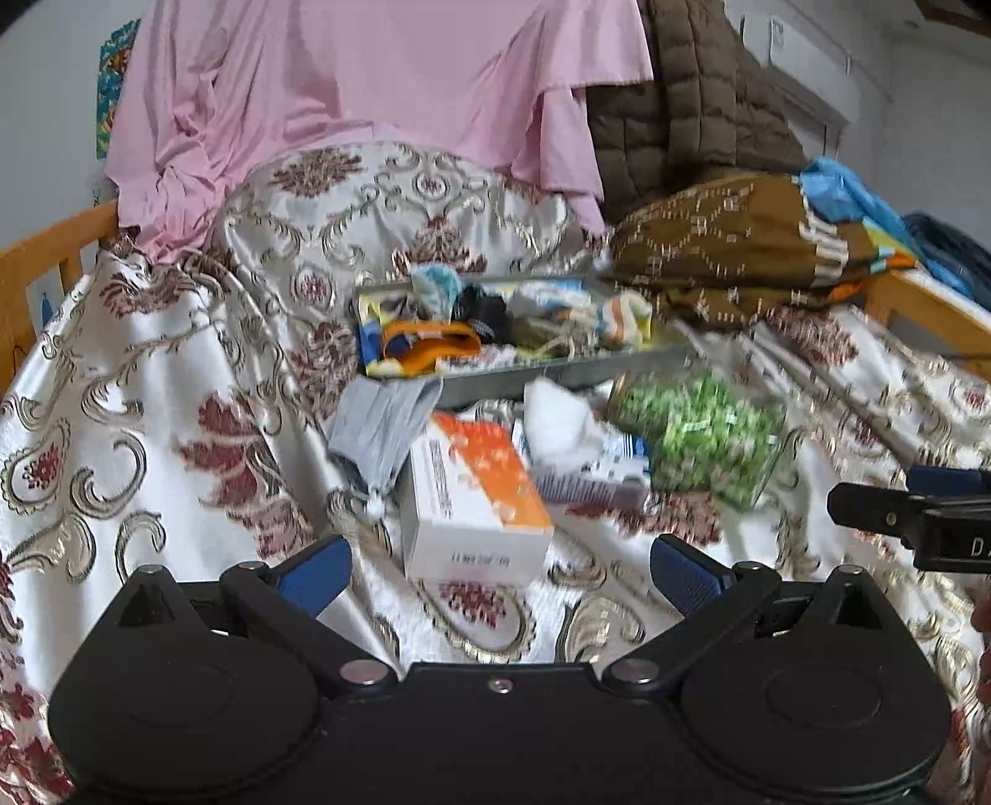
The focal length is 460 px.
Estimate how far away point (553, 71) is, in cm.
74.4
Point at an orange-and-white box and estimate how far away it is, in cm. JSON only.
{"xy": [472, 515], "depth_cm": 24.2}
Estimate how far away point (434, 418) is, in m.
0.328
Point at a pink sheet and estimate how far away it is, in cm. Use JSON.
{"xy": [232, 85], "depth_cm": 68.6}
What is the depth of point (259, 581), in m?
0.083
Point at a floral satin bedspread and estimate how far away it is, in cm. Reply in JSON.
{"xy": [170, 406], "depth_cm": 25.4}
